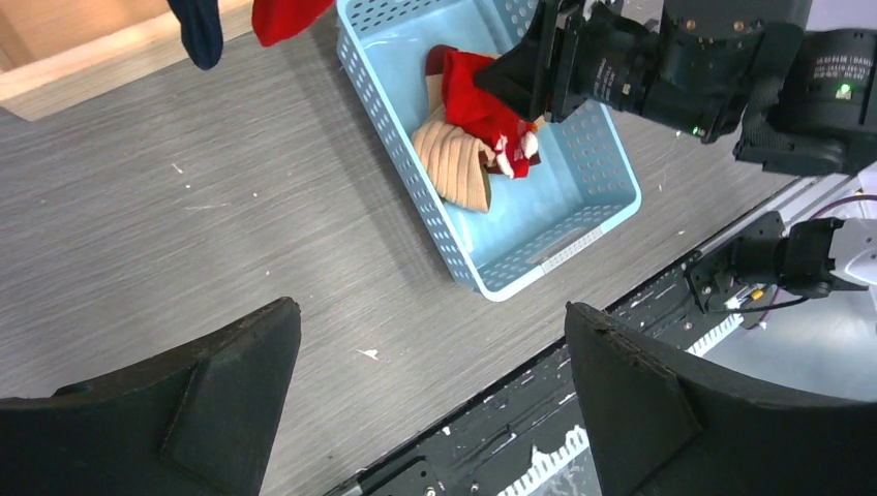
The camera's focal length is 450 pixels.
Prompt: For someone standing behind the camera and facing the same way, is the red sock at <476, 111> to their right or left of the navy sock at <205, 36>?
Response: right

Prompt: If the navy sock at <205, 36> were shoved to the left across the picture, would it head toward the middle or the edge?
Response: the edge

